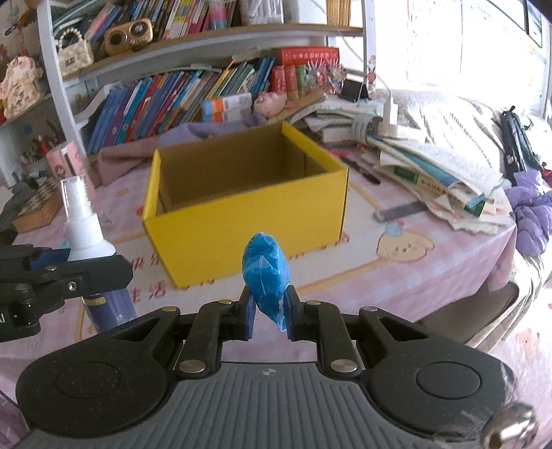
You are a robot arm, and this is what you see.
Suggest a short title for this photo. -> Robot gripper at a cluttered table
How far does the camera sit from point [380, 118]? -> 20.7 in
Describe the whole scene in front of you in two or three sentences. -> A cluttered table with a pink-toned, patterned cloth stands before you, with a yellow box on it and a blue crumpled object held up near your black gripper. Behind the box are shelves packed with books, and loose papers are piled on the right side of the table. Bright light comes in from the background on the right.
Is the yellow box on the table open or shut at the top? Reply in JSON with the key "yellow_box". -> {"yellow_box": "open"}
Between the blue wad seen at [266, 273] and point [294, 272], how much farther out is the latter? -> 8.5 in
